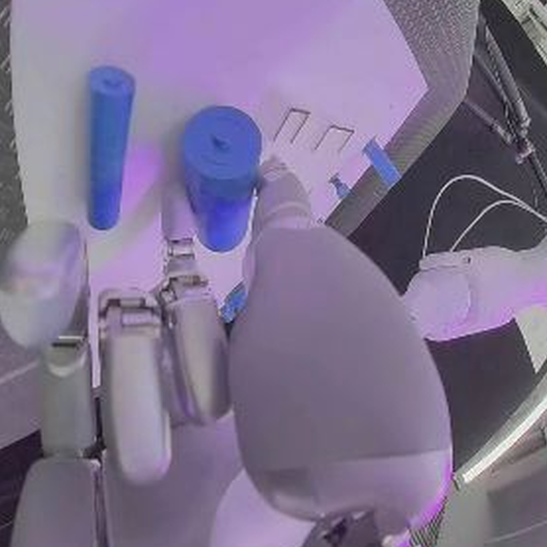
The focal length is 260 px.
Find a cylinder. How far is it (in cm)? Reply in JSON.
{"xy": [111, 91], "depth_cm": 6.2}
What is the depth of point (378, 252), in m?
0.781
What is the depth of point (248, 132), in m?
0.105
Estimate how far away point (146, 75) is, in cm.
7.9
